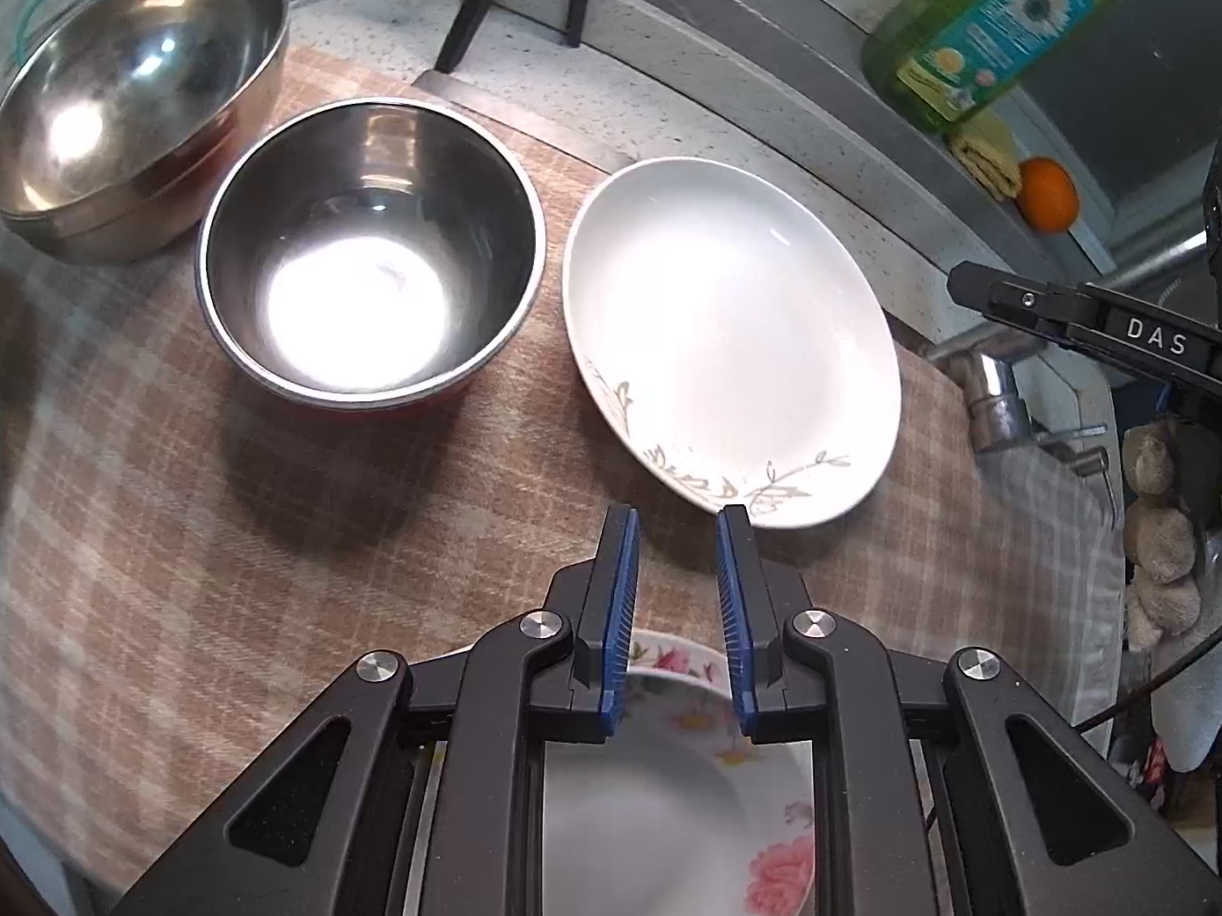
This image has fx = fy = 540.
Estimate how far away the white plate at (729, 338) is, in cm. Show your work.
Real size ≈ 17.8 cm
Edges: (612, 176), (850, 508)
Apparent size = √((850 - 612)² + (508 - 176)²) = 408 px
Distance = focal length × real size / apparent size = 540 × 17.8 / 408 = 23.6 cm
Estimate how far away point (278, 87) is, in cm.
14.0
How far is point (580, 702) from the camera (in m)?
0.067
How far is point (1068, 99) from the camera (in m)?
0.416
